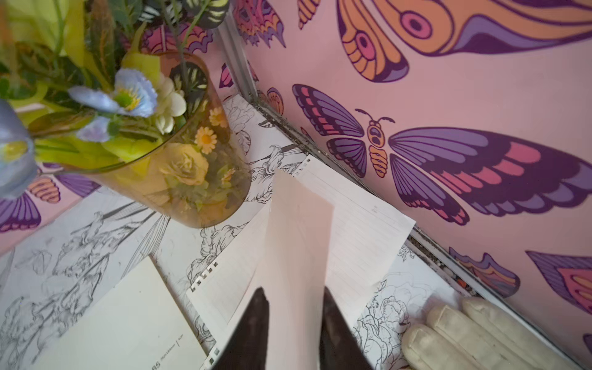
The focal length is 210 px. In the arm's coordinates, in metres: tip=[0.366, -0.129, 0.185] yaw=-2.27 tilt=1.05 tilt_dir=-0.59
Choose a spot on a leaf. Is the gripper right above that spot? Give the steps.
Leaf: at (101, 25)
Spot straight below the gripper: (320, 315)
Error right in the image ≈ -0.127 m
Error up in the image ≈ 0.159 m
Image right, in the arm's axes = (cos(yaw), sin(yaw)) = (cos(-2.27), sin(-2.27)) = (-0.644, -0.765)
Image up, in the arm's axes = (-sin(yaw), cos(yaw)) = (0.765, -0.644)
Move = error right × image right + error up × image up = -0.127 × (-0.644, -0.765) + 0.159 × (0.765, -0.644) = (0.203, -0.005) m
New position = tip + move = (0.366, -0.129) + (0.203, -0.005) = (0.569, -0.134) m
Length of the move = √(0.203² + (-0.005)²) = 0.203 m
Lined up (within 0.02 m)? 0.203 ≥ 0.02, so no
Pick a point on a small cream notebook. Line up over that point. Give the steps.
Small cream notebook: at (134, 332)
Spot straight below the gripper: (320, 315)
Error right in the image ≈ -0.235 m
Error up in the image ≈ -0.017 m
Image right, in the arm's axes = (cos(yaw), sin(yaw)) = (cos(-2.27), sin(-2.27)) = (-0.644, -0.765)
Image up, in the arm's axes = (-sin(yaw), cos(yaw)) = (0.765, -0.644)
Move = error right × image right + error up × image up = -0.235 × (-0.644, -0.765) + (-0.017) × (0.765, -0.644) = (0.138, 0.191) m
New position = tip + move = (0.366, -0.129) + (0.138, 0.191) = (0.504, 0.062) m
Length of the move = √(0.138² + 0.191²) = 0.236 m
Lined up before the move (within 0.02 m)? 0.236 ≥ 0.02, so no
